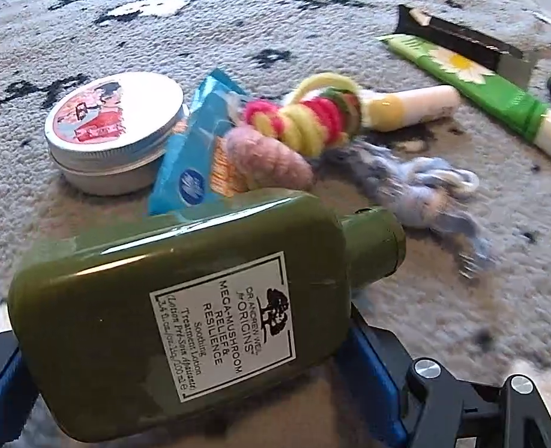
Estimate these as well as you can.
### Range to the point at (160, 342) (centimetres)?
About 7.3 centimetres from the camera.

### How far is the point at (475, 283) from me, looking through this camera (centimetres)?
Roughly 13.9 centimetres.

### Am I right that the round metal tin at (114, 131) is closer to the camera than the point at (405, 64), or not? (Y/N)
Y

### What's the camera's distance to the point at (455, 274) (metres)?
It's 0.142 metres away.

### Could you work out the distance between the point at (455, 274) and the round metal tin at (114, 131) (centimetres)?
It comes to 15.4 centimetres.

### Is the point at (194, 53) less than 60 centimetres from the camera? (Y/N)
Y

